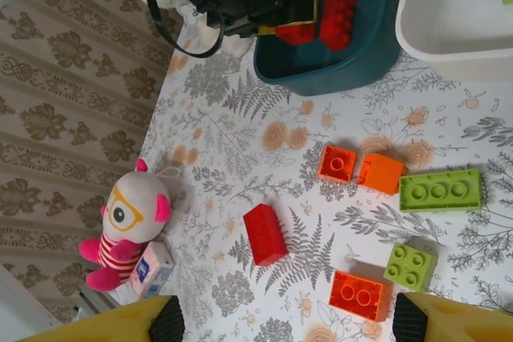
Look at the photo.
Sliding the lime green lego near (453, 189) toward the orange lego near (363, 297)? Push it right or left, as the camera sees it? Left.
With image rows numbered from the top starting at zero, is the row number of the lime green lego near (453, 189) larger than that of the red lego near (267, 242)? No.
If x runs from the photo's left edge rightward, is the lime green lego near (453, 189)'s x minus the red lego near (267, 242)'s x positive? Yes.
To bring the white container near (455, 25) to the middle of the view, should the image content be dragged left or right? Left.
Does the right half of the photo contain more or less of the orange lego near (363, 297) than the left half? More.
